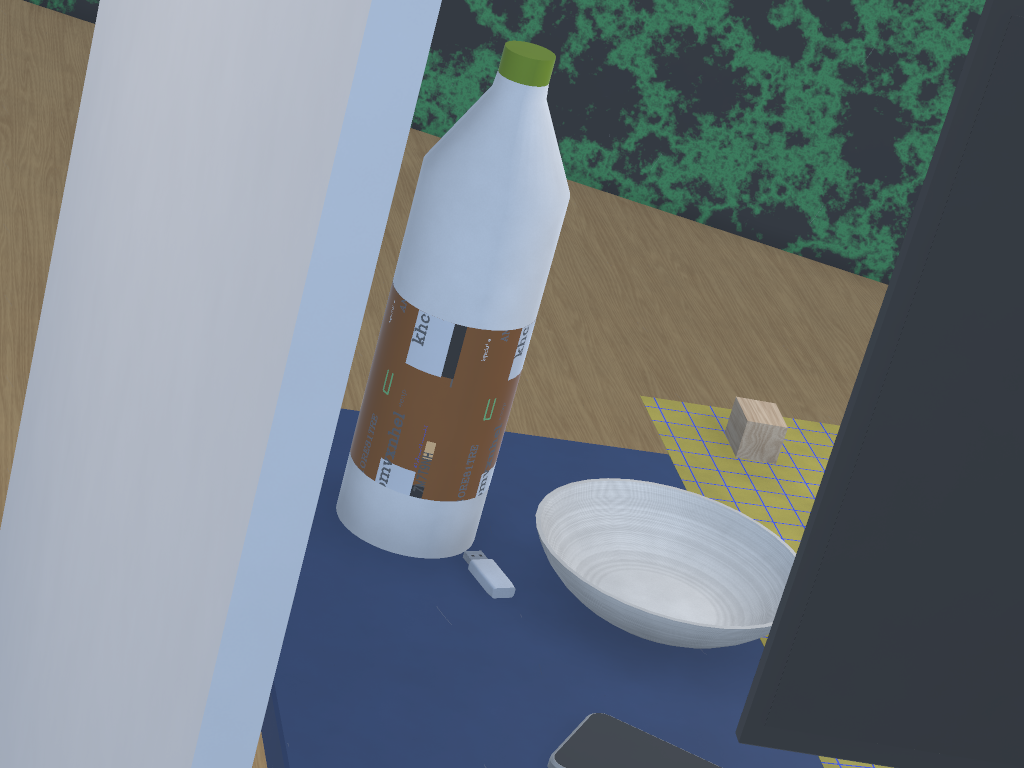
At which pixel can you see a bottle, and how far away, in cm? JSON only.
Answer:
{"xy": [459, 319], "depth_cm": 141.5}

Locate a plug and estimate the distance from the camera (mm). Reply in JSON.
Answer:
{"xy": [489, 575], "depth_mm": 1467}

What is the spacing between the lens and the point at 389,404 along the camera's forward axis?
145.0 centimetres

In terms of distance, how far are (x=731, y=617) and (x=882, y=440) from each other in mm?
484

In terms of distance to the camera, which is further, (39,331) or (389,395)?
(39,331)

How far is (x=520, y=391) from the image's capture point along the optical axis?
3.61m

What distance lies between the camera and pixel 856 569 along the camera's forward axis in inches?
41.75

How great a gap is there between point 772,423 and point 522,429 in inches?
70.00

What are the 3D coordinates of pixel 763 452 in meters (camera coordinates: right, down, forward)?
(0.177, 0.048, 1.728)

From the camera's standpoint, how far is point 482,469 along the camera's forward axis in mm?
1474

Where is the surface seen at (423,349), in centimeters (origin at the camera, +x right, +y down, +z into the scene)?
(-5.1, -2.0, 142.8)

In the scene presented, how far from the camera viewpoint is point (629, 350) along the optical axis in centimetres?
385.0

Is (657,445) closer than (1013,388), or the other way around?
(1013,388)

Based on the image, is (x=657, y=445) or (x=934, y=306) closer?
(x=934, y=306)

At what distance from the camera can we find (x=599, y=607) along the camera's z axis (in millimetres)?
1427

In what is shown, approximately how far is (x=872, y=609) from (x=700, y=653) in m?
0.40

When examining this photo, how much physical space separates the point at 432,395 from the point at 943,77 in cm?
299.3

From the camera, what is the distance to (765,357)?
13.011ft

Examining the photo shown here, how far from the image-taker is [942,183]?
0.98 m
